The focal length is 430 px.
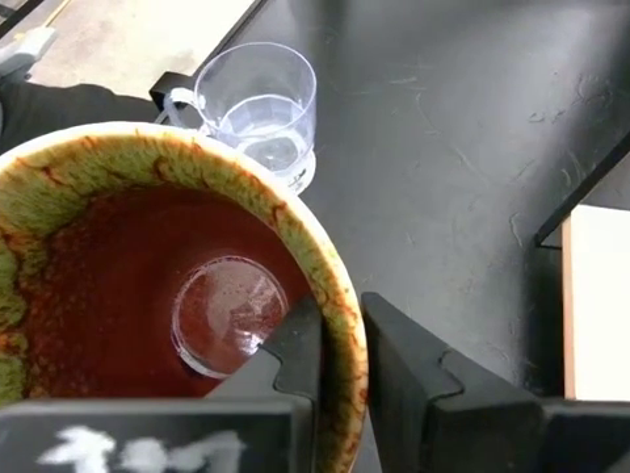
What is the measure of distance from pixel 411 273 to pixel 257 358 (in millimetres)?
239

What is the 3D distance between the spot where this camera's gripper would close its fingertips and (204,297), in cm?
8.0

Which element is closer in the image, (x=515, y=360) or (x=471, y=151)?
(x=515, y=360)

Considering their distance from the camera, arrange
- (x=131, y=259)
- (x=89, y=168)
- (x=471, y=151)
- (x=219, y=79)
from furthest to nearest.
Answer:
(x=471, y=151)
(x=219, y=79)
(x=131, y=259)
(x=89, y=168)

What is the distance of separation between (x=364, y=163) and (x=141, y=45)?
71.54 inches

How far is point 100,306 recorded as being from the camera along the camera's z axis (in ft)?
0.473

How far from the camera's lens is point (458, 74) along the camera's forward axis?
37.9 centimetres

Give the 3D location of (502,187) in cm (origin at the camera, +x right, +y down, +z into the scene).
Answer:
(14.0, -3.7, 32.4)

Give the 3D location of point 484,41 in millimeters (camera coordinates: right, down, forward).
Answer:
(155, -178, 395)

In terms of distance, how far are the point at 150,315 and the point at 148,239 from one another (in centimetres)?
3.3

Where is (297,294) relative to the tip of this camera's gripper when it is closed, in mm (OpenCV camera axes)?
(-13, 2, 44)

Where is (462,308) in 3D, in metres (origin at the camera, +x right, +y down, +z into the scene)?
(0.097, 0.047, 0.284)

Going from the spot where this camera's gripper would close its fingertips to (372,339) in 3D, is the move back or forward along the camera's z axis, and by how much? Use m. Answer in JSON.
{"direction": "back", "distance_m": 0.024}

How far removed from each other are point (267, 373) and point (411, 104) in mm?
342

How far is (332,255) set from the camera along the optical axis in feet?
0.274

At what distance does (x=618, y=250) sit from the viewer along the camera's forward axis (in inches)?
9.60

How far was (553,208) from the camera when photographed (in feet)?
1.030

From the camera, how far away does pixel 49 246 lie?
12.1 centimetres

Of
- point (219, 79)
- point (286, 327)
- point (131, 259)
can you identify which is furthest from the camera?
point (219, 79)

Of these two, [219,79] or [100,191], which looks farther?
[219,79]

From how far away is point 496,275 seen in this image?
11.54 inches

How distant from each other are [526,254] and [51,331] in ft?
0.938

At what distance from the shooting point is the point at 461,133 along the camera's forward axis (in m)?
0.349

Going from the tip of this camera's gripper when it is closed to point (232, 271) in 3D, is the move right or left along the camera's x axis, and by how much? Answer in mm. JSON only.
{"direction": "left", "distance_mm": 39}

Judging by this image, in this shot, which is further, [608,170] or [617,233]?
[617,233]

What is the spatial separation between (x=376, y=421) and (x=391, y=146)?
0.288 m

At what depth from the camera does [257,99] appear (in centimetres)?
29.9
